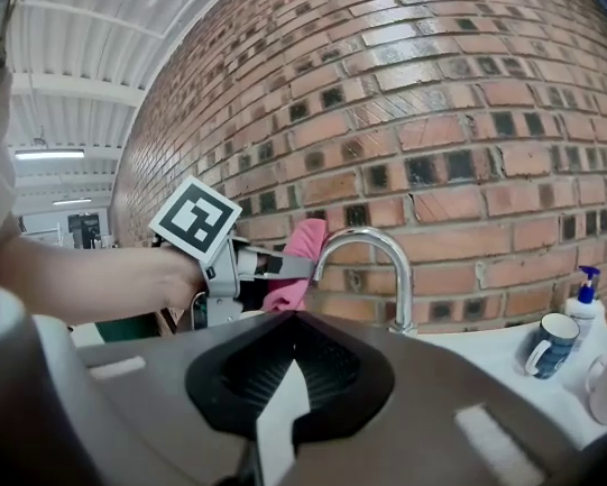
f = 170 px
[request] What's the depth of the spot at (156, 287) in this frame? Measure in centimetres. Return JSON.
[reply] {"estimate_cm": 12.1}
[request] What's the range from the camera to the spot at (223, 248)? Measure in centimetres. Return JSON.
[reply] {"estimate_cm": 14.5}
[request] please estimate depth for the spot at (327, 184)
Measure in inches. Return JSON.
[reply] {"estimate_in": 12.2}
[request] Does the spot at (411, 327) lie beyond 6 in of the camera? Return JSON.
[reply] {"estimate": true}
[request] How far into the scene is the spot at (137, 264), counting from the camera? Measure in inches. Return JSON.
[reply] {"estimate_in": 4.4}
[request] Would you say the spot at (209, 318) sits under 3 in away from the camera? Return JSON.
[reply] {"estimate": false}
